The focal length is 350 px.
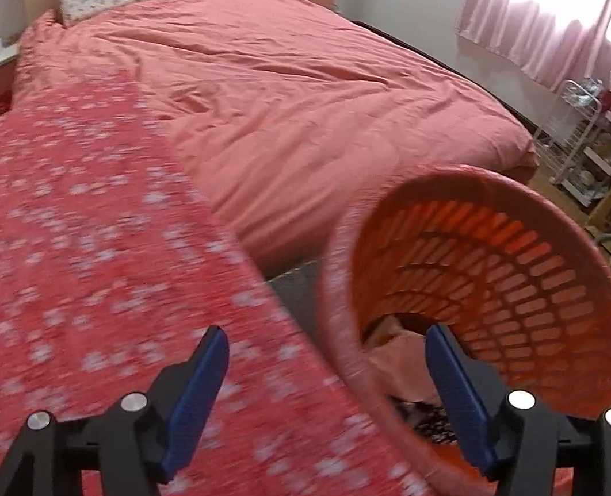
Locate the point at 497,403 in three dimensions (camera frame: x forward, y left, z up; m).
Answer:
(0.071, -0.046, -0.038)

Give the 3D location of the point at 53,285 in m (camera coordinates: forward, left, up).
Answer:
(0.164, 0.144, -0.021)

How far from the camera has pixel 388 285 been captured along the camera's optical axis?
36.8 centimetres

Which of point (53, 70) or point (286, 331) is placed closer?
point (286, 331)

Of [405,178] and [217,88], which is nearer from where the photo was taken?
[405,178]

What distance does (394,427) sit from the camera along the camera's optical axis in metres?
0.15

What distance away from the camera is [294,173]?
60.7 centimetres

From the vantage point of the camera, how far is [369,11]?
96.58 inches

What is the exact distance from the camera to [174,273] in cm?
18.0

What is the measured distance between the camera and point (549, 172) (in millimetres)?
1610

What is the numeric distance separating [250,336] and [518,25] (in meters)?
2.40

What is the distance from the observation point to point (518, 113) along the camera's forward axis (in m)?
1.92

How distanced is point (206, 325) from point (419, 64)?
1224mm

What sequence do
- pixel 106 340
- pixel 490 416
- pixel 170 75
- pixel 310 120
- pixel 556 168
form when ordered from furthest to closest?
pixel 556 168
pixel 170 75
pixel 310 120
pixel 106 340
pixel 490 416

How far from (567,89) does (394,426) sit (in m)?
2.02

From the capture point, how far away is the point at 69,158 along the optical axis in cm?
22.9

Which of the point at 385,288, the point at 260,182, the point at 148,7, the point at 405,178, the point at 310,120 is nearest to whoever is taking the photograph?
the point at 405,178

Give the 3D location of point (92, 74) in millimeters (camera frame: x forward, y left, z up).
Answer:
(835, 652, 518)

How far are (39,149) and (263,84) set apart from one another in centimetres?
70.1

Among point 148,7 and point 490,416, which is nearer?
point 490,416

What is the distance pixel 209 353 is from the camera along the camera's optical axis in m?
0.10

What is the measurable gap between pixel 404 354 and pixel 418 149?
48.7 centimetres

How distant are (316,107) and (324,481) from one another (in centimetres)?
77.1
